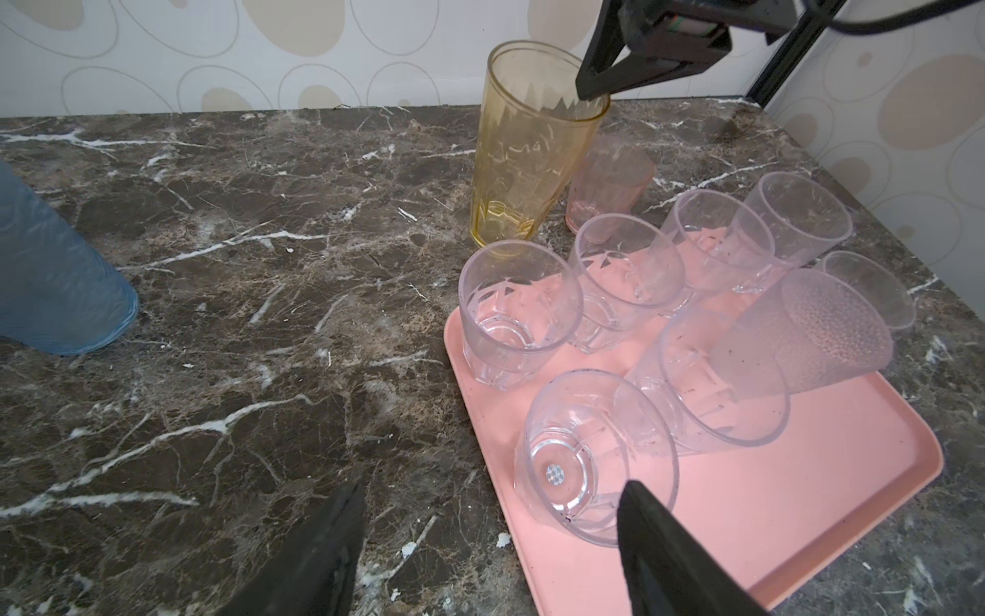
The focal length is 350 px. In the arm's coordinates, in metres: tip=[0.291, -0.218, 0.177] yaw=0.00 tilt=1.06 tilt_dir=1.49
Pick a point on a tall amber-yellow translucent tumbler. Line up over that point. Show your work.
Tall amber-yellow translucent tumbler: at (514, 187)
Spot straight below the gripper: (450, 537)
Error right in the picture ≈ 0.032 m
Error up in the picture ≈ 0.207 m
Picture right, in the arm's axes = (cos(yaw), sin(yaw)) = (cos(0.00), sin(0.00)) = (1.000, 0.000)
Picture up, in the arm's axes = (-sin(yaw), cos(yaw)) = (0.000, 1.000)
Move = error right × picture right + error up × picture up = 0.032 × (1.000, 0.000) + 0.207 × (0.000, 1.000) = (0.032, 0.207) m
New position = tip + move = (0.291, -0.218) + (0.032, 0.207) = (0.323, -0.011) m
Length of the move = √(0.032² + 0.207²) = 0.209 m
Lined up before the move (within 0.02 m)? 0.209 ≥ 0.02, so no
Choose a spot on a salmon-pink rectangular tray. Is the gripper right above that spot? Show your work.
Salmon-pink rectangular tray: at (777, 505)
Spot straight below the gripper: (450, 537)
Error right in the picture ≈ 0.252 m
Error up in the picture ≈ 0.018 m
Picture right, in the arm's axes = (cos(yaw), sin(yaw)) = (cos(0.00), sin(0.00)) = (1.000, 0.000)
Picture up, in the arm's axes = (-sin(yaw), cos(yaw)) = (0.000, 1.000)
Move = error right × picture right + error up × picture up = 0.252 × (1.000, 0.000) + 0.018 × (0.000, 1.000) = (0.252, 0.018) m
New position = tip + move = (0.291, -0.218) + (0.252, 0.018) = (0.543, -0.200) m
Length of the move = √(0.252² + 0.018²) = 0.253 m
Lined up (within 0.02 m)? 0.253 ≥ 0.02, so no
